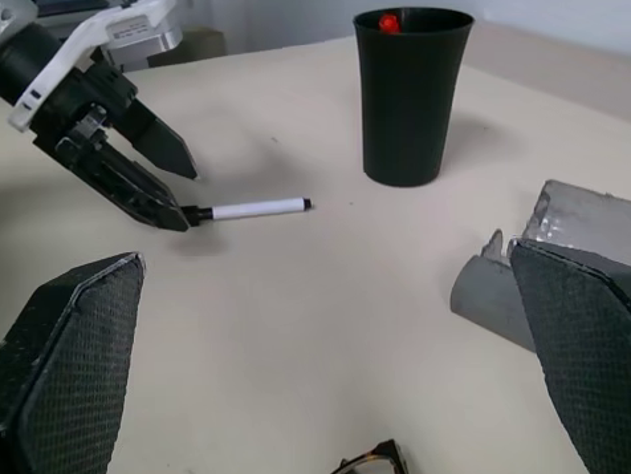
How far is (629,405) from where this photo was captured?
7.2 cm

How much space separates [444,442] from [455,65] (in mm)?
263

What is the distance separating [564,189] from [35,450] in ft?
1.210

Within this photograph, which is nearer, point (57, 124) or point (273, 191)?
point (57, 124)

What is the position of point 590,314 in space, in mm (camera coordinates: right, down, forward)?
(41, 11, 81)

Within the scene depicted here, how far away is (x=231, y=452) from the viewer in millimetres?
217

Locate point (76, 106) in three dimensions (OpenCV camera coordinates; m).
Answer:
(-0.139, -0.075, 0.294)

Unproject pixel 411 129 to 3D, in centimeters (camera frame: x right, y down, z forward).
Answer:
(7.0, -7.9, 39.1)

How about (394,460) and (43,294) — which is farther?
(394,460)

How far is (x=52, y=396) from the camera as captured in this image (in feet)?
0.201

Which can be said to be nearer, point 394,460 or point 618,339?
point 618,339

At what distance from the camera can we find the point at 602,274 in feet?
0.266

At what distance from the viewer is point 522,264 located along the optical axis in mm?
102

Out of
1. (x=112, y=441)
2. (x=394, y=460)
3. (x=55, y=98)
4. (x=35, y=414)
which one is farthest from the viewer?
(x=55, y=98)

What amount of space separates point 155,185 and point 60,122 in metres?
0.065

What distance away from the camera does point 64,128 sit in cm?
29.5

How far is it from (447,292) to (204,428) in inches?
6.11

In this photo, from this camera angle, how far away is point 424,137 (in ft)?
1.306

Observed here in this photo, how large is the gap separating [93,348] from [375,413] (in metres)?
0.183

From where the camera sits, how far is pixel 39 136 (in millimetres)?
298

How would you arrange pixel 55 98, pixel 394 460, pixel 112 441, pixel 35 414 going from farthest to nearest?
pixel 55 98
pixel 394 460
pixel 112 441
pixel 35 414

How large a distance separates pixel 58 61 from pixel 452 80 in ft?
0.864

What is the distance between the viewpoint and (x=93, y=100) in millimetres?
299
